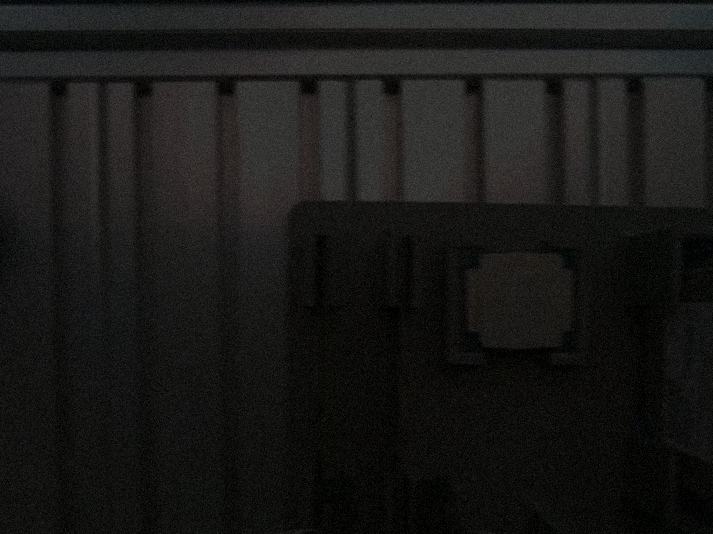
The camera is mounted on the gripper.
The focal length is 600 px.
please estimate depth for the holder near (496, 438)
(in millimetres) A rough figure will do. Approximately 275 millimeters.
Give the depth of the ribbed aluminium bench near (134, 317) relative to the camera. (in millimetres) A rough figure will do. Approximately 280 millimeters.
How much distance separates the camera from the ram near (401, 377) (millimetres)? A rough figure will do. Approximately 259 millimeters.
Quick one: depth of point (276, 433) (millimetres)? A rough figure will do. Approximately 277 millimeters.
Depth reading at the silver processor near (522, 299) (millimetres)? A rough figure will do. Approximately 267 millimeters.
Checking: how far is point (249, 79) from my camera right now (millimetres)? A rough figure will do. Approximately 293 millimeters.
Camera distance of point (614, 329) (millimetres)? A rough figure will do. Approximately 282 millimeters.
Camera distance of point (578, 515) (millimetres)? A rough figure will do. Approximately 264 millimeters.
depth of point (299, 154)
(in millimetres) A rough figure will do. Approximately 289 millimeters.
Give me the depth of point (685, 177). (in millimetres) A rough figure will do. Approximately 296 millimeters.
